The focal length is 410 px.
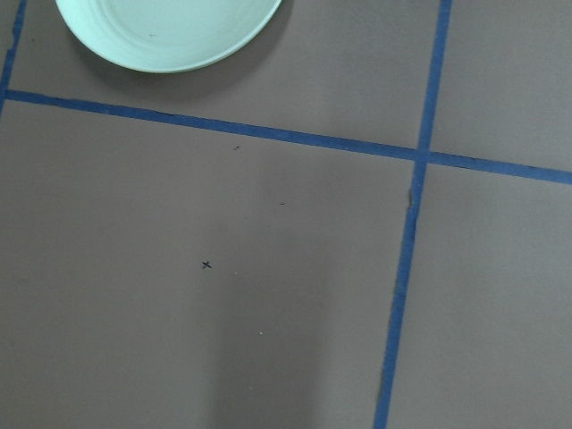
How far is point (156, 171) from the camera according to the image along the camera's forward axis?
1.315 feet

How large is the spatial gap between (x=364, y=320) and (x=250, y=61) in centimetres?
26.5

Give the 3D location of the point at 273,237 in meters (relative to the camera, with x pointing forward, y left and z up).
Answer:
(0.381, 0.012, -0.022)

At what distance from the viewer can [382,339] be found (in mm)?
361

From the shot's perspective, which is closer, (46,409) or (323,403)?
(323,403)

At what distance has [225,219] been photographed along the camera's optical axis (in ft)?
1.27

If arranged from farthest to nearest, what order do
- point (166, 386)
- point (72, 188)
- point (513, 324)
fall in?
point (72, 188) > point (166, 386) > point (513, 324)

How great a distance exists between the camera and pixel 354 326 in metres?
0.36

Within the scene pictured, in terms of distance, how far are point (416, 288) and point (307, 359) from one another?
0.12m

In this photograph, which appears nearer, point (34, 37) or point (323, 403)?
point (323, 403)

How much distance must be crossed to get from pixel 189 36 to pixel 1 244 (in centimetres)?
27.7

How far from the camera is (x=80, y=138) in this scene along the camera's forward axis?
411 millimetres

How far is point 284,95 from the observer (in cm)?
39.2

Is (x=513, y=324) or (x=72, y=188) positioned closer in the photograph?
(x=513, y=324)

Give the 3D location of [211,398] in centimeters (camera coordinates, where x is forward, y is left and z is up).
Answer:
(37.4, 6.9, -16.8)

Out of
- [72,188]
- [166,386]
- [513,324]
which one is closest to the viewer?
[513,324]

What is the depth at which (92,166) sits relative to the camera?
0.41 m

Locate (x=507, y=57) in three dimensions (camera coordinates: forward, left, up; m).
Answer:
(0.371, -0.198, 0.140)

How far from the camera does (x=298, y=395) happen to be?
1.199ft

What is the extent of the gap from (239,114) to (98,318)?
0.24m

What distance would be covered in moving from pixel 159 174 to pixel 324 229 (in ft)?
0.55

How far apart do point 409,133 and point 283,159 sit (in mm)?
117

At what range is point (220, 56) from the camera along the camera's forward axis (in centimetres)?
36.6
